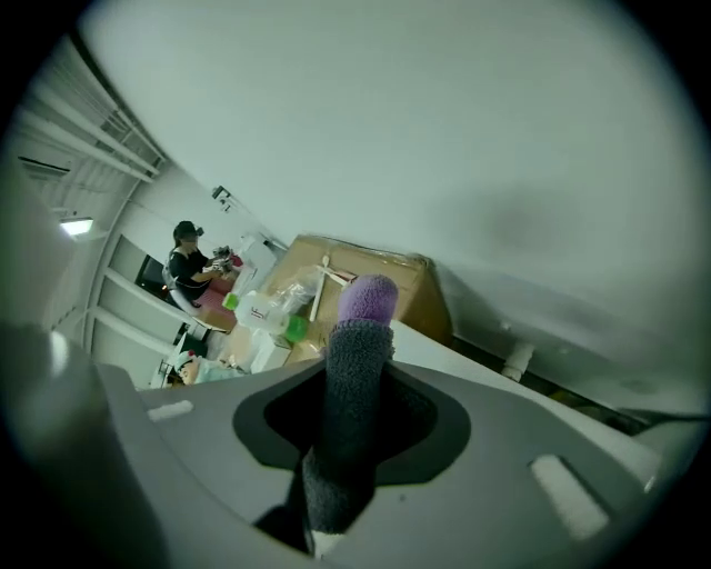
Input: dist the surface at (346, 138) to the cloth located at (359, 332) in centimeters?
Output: 20
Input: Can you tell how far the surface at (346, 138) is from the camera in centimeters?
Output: 16
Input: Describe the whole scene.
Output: A gripper with a purple-tipped, dark fuzzy finger is in the foreground, facing a pale wall. Beyond it are a brown cardboard box and a cluttered surface with a green-capped bottle and clear plastic. Farther back, a person in a black top and dark cap sits in a room with white beams and a ceiling light.
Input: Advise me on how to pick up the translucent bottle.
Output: Grip it gently around its body.
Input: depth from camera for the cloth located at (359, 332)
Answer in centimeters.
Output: 9
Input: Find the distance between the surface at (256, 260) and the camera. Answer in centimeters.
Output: 147
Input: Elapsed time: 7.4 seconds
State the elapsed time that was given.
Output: 7.4 seconds
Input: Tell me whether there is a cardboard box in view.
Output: Yes, there is a cardboard box in view.
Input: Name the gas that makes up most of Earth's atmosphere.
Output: Nitrogen
